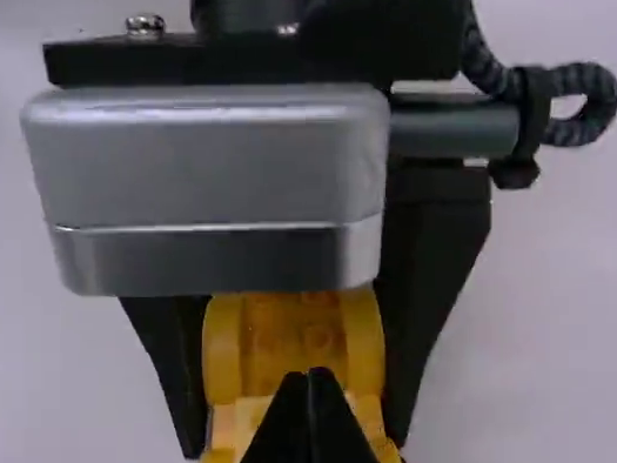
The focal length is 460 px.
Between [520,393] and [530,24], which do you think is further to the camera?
[530,24]

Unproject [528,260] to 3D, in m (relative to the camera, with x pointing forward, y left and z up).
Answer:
(0.188, -0.090, -0.012)

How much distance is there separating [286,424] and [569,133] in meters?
0.06

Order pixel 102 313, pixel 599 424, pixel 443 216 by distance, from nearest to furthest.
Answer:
pixel 443 216 → pixel 599 424 → pixel 102 313

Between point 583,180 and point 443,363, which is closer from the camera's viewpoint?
point 443,363

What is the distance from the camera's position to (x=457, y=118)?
0.212 ft

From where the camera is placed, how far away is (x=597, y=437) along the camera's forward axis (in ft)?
0.50

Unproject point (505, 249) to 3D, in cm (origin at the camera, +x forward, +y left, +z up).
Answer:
(19.1, -8.2, -0.8)

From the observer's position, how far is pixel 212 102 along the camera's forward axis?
0.05 m

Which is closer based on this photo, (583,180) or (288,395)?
(288,395)

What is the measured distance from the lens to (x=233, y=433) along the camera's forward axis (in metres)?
0.13

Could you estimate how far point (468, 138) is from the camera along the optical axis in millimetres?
65

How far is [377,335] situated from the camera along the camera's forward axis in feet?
0.46

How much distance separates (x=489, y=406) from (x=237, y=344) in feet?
0.29

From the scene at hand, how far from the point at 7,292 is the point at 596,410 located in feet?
0.73

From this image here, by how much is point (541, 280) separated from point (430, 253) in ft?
0.29

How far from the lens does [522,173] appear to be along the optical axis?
0.07 metres

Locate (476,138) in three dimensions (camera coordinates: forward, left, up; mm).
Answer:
(66, -24, 13)

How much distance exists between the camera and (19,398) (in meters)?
0.16

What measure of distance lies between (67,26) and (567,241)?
304 millimetres

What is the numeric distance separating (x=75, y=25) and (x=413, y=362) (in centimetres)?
28.3

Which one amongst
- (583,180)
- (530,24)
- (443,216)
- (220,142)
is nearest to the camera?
(220,142)

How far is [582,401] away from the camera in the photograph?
0.517ft
